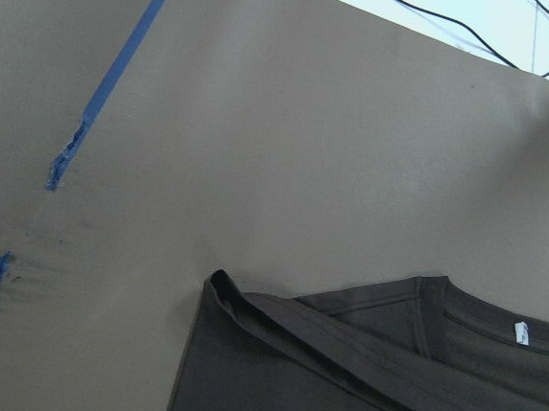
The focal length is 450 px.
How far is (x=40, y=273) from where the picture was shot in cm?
26.9

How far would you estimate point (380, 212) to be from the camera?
0.33 m

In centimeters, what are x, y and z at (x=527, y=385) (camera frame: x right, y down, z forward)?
(17.2, 12.3, 30.8)

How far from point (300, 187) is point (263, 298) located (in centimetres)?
8.7

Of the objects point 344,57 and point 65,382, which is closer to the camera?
point 65,382

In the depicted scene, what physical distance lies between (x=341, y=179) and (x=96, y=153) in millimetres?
177

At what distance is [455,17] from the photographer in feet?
1.93

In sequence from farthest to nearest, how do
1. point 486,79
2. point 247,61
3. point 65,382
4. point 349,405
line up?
point 486,79, point 247,61, point 349,405, point 65,382

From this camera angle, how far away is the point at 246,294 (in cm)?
28.5

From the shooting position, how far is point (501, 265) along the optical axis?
13.37 inches

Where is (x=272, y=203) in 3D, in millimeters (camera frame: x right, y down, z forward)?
(-2, -1, 318)

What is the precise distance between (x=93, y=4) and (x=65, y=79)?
75 mm

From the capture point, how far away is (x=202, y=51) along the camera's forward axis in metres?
0.35

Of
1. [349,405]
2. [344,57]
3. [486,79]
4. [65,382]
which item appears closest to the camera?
[65,382]

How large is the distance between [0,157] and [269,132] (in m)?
0.18

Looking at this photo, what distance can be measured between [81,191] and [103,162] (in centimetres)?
2.5

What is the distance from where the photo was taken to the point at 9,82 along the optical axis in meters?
0.31

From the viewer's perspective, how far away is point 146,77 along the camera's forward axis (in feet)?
1.10

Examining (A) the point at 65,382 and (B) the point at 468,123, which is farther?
(B) the point at 468,123

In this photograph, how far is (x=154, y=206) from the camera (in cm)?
29.9

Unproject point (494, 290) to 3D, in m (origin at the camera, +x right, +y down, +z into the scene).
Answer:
(0.161, 0.063, 0.331)

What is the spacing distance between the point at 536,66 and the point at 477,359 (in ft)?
1.47

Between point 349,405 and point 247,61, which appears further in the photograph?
point 247,61
